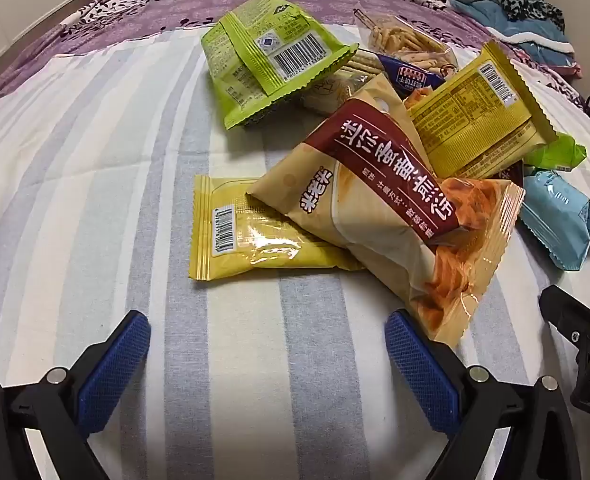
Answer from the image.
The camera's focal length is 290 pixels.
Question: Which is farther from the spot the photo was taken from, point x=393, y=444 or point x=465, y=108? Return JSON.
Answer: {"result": "point x=465, y=108"}

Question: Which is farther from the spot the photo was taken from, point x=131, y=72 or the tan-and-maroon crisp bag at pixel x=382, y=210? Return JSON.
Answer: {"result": "point x=131, y=72"}

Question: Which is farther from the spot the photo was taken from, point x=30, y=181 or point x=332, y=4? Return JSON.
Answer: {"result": "point x=332, y=4"}

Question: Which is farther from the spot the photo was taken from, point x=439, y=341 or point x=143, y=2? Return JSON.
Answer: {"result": "point x=143, y=2"}

